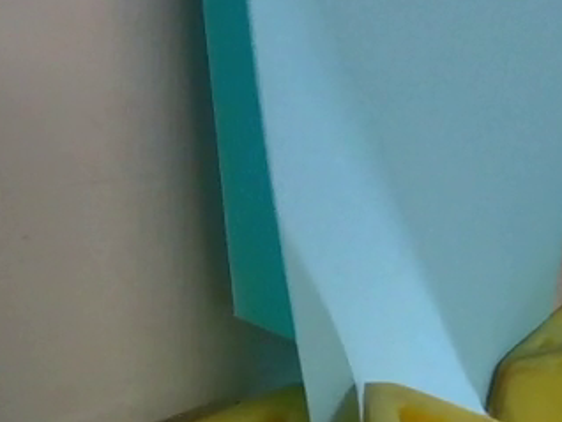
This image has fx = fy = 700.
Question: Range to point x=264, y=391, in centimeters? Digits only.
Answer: 9.8

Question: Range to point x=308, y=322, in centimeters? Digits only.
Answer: 9.0

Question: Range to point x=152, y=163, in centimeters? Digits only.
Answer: 7.2

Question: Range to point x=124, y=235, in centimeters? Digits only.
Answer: 7.2

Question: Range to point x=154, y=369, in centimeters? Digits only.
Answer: 8.2

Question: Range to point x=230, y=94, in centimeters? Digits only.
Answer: 7.4

